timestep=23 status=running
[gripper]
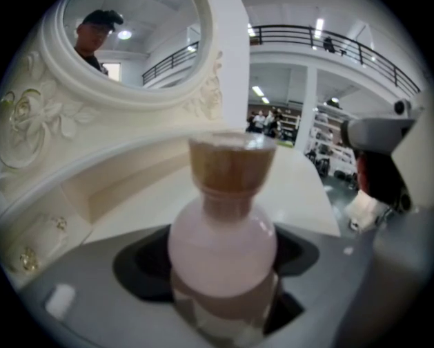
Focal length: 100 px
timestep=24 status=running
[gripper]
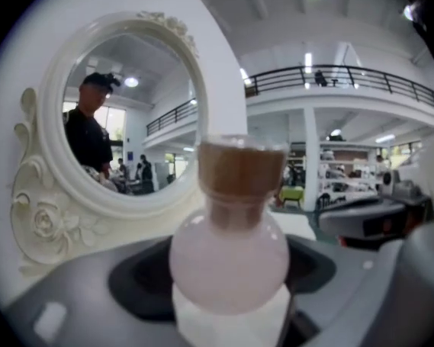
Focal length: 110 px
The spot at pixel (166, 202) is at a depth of 300 mm.
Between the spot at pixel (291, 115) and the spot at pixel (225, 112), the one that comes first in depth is the spot at pixel (225, 112).
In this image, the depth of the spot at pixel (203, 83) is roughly 425 mm.
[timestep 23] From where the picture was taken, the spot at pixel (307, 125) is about 1751 mm away.
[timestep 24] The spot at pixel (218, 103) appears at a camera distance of 530 mm.
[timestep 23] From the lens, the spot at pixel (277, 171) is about 233 mm away.
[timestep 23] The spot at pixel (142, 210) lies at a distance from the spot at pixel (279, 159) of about 391 mm.
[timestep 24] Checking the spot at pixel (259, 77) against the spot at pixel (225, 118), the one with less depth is the spot at pixel (225, 118).
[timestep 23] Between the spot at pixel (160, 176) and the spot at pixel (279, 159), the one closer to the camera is the spot at pixel (160, 176).
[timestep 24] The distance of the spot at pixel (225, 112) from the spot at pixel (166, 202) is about 545 mm.
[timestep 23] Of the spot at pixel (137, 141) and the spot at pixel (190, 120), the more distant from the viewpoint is the spot at pixel (190, 120).
